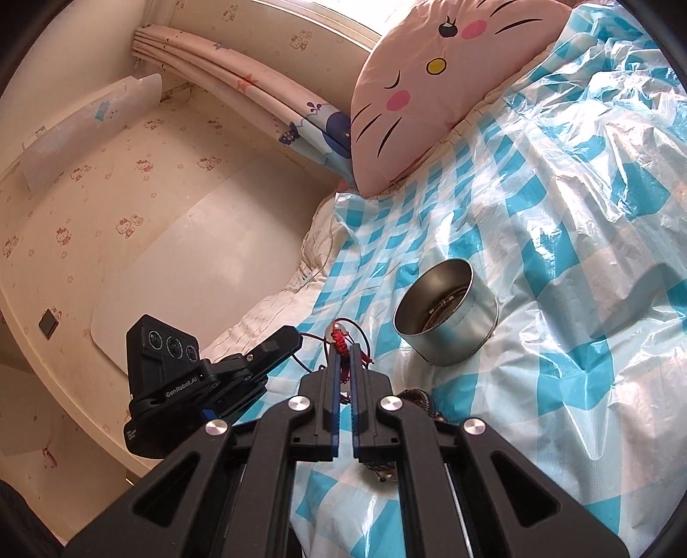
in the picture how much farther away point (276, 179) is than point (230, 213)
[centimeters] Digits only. 21
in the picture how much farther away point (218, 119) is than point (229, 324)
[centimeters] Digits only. 33
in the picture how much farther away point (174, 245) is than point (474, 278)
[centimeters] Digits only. 67
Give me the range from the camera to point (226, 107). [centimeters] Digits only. 118
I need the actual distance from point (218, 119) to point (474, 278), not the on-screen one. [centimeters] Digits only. 168
